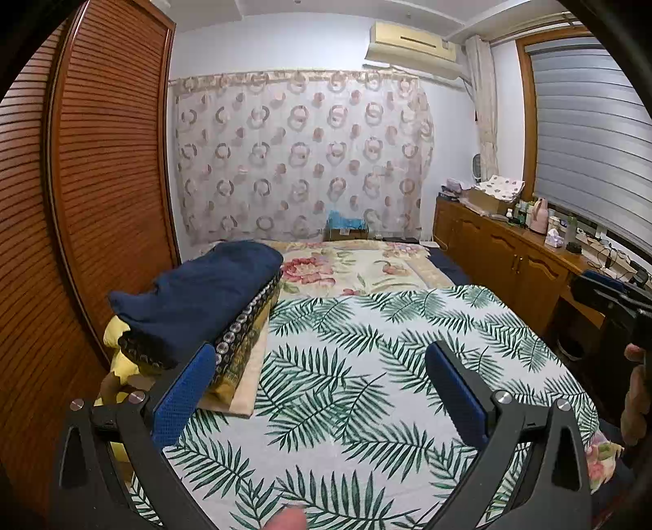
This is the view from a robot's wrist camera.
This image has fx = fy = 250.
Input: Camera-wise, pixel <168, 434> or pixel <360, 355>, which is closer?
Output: pixel <168, 434>
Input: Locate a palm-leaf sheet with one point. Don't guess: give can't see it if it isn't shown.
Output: <366, 367>
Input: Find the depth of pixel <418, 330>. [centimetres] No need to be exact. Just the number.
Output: 39
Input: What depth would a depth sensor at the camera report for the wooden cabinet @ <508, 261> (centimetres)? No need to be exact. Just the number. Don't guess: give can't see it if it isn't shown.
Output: 125
